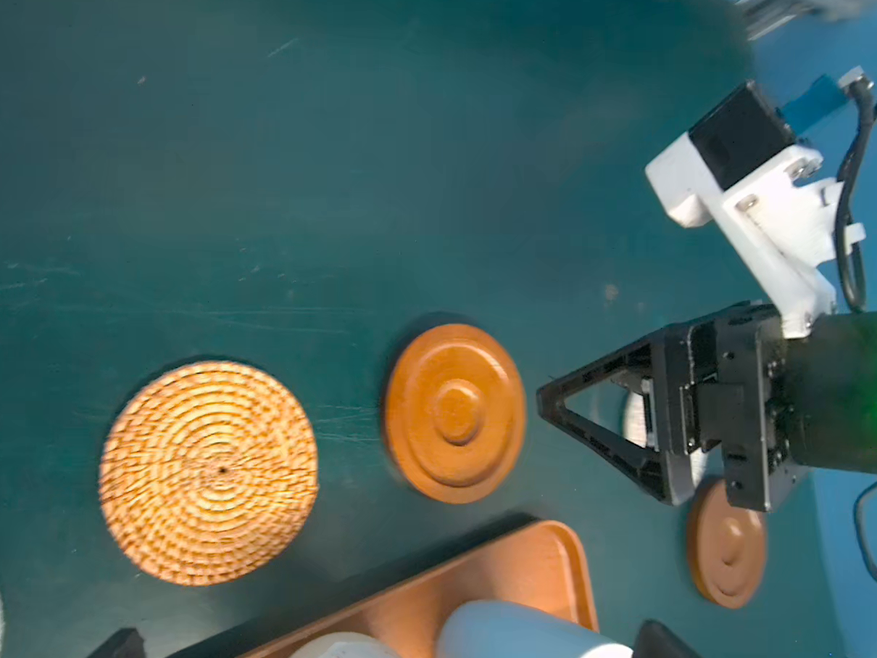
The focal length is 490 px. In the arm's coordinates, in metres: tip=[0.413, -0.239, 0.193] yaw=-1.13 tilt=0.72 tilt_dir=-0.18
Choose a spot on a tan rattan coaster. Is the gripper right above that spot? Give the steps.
Tan rattan coaster: pixel (210, 458)
Spot straight below the gripper: (224, 503)
Offset right in the image ≈ -0.008 m
Offset up in the image ≈ 0.021 m
Image right, in the arm's axes = (cos(yaw), sin(yaw)) = (cos(-1.13), sin(-1.13)) = (0.427, -0.904)
Image up, in the arm's axes = (-sin(yaw), cos(yaw)) = (0.904, 0.427)
Move = offset right · image right + offset up · image up = -0.008 · (0.427, -0.904) + 0.021 · (0.904, 0.427) = (0.016, 0.016) m
Goal = tip + move = (0.413, -0.239) + (0.016, 0.016) = (0.429, -0.223) m
Length of the move = √(0.016² + 0.016²) = 0.023 m
Lined up (within 0.02 m)? 0.023 ≥ 0.02, so no
